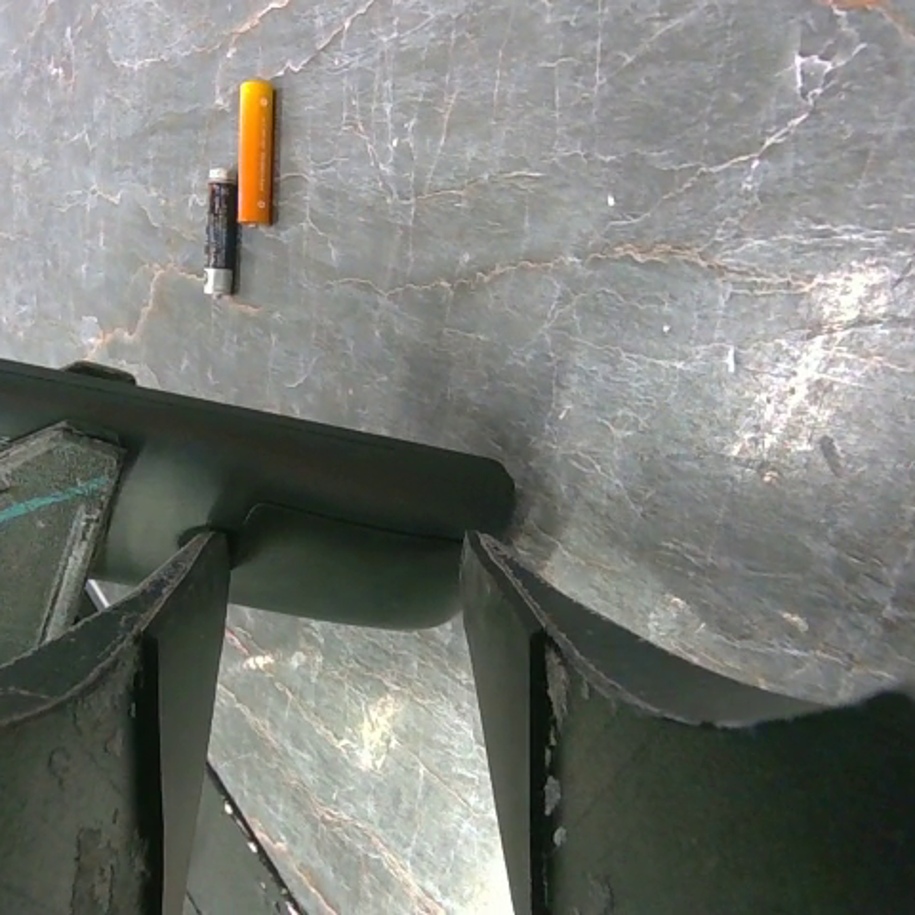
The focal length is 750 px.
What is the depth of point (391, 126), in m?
0.197
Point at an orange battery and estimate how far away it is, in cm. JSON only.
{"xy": [256, 109], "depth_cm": 23.0}
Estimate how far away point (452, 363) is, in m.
0.188
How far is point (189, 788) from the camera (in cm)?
11.3
